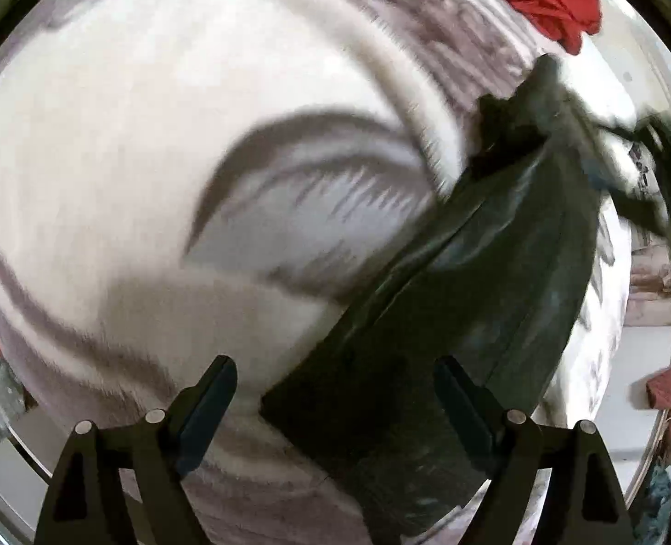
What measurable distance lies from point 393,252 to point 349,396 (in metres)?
0.100

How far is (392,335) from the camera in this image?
0.162 meters

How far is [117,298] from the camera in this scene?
13.0 cm

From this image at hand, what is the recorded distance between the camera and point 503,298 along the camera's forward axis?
0.164 metres

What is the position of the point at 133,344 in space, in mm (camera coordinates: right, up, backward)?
(-120, -41, -132)

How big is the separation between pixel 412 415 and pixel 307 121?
20.0 cm

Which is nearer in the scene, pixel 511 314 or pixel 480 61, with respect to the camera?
pixel 511 314

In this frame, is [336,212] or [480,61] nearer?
[336,212]

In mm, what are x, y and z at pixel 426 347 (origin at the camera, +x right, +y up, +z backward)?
(54, -44, -158)

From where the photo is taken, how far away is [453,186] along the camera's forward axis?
20.0 cm

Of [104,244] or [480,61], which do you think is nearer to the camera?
[104,244]

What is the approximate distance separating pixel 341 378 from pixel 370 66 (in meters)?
0.229

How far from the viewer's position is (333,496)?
6.64 inches

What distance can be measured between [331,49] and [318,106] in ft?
0.209

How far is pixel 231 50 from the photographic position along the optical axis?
0.501ft

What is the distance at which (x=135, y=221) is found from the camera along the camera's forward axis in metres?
0.135

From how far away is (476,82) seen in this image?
24.9 cm

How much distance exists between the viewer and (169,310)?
0.464 feet

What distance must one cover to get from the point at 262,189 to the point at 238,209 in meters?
0.019

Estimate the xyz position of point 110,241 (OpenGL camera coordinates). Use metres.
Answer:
(-0.134, 0.020, -0.129)

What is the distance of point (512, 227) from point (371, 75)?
16.0cm
